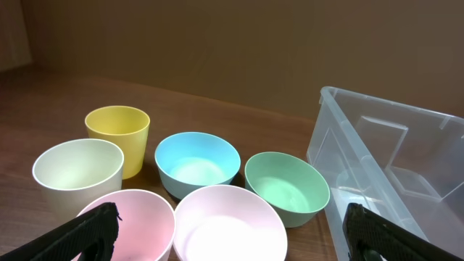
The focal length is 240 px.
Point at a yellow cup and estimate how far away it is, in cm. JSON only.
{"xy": [117, 123], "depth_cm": 33.4}
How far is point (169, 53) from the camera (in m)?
0.578
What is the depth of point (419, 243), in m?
0.062
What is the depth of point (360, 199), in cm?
25.5
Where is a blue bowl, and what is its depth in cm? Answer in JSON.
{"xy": [197, 159], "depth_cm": 38.8}
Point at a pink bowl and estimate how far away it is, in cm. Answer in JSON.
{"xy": [230, 229], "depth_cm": 28.1}
